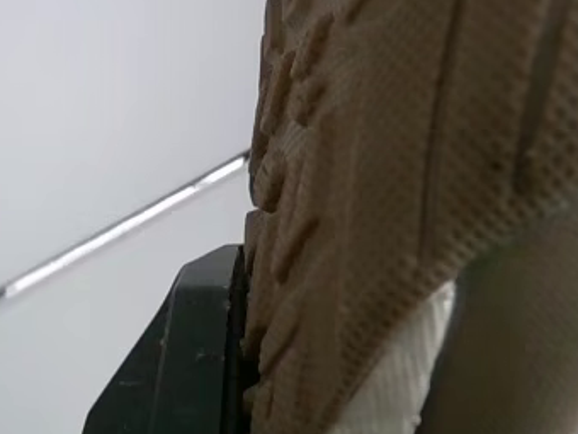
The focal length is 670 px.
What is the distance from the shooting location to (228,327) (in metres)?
0.071

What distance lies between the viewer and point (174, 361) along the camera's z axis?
67 millimetres

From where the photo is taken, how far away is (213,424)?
6.2 cm

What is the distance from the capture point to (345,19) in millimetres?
65

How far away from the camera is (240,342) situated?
2.79 inches

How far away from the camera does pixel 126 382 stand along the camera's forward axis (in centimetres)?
6.6

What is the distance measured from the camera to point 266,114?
75 millimetres

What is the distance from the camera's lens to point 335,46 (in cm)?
6.6

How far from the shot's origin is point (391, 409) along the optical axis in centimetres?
5.6
